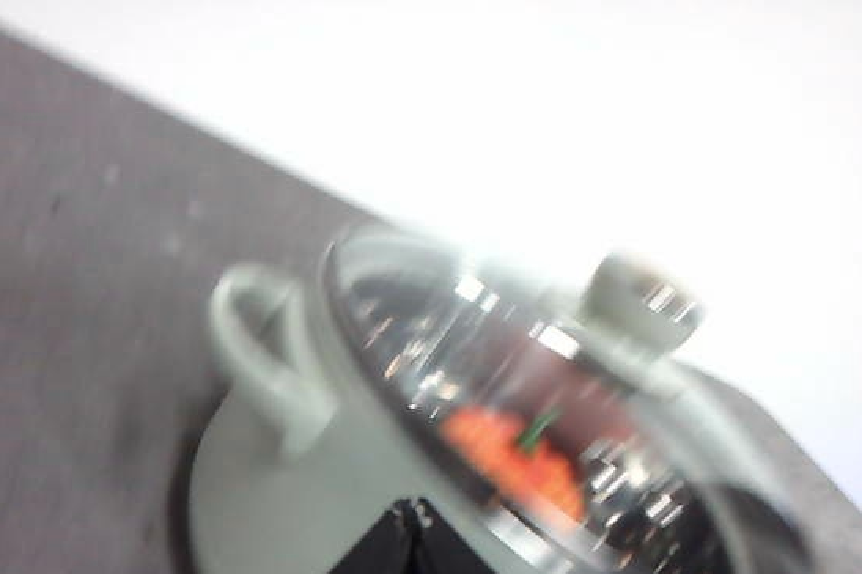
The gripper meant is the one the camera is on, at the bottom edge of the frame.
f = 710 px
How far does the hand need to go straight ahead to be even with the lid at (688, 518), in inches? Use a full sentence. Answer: In the pointing direction, the distance still to close between the jaws and the lid at (688, 518) is 8.0 inches.
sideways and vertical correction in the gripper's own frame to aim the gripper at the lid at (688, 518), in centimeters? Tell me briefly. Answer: Move 13.6 centimeters to the right and 11.9 centimeters down.
